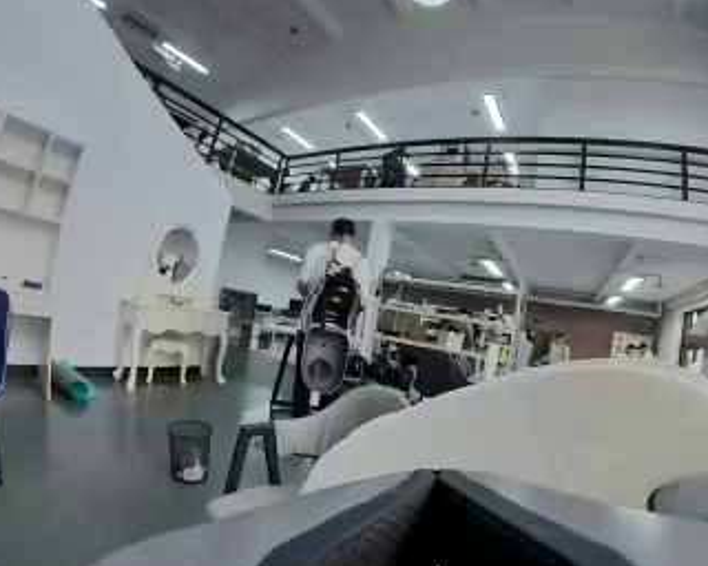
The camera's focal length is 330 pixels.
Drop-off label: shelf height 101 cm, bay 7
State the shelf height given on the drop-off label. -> 101 cm
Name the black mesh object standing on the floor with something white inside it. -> A wastebasket
Distance from camera to the surface at (x=237, y=151): does it exceed 7.9 ft? (Y/N) -> Y.
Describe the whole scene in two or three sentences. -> A large indoor space has a grey floor, white walls and an upper level with a black railing. A person in a dark cap and white top stands near the middle, facing away and wearing some equipment on their back. A white vanity with a round mirror is on the left, pale curved chairs are in the foreground, and shelves and work areas fill the background.
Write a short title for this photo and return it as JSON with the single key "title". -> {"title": "Person Standing in a Two-Level Workshop"}
